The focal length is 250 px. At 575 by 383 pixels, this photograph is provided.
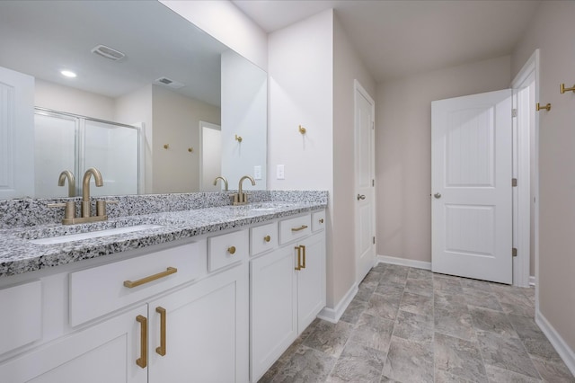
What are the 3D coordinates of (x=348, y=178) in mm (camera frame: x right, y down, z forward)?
(531, -114, 2184)

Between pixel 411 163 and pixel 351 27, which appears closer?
pixel 351 27

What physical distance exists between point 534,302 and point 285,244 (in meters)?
2.33

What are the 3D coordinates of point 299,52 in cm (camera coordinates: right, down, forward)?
(10, -113, 202)

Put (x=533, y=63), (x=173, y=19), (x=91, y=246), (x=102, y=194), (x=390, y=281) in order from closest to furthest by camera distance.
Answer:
1. (x=91, y=246)
2. (x=102, y=194)
3. (x=173, y=19)
4. (x=533, y=63)
5. (x=390, y=281)

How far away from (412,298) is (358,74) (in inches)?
86.3

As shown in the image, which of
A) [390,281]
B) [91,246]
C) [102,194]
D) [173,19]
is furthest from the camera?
[390,281]

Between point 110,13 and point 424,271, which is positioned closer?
point 110,13

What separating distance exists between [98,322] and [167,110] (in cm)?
114

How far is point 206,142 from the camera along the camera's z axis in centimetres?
166

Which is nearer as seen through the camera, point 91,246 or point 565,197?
point 91,246

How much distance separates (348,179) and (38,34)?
1991 mm

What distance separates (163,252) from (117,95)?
873 millimetres

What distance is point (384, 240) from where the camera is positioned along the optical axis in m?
3.21

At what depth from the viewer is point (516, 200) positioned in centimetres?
245

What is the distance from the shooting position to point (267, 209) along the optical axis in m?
1.57

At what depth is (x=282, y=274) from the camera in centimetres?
134

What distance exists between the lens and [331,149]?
1.87m

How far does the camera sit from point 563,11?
1507 mm

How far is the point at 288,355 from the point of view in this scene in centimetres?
149

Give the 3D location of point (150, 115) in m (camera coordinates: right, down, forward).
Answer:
(-0.73, -0.40, 1.33)

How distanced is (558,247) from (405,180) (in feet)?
5.34

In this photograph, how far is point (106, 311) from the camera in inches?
24.3
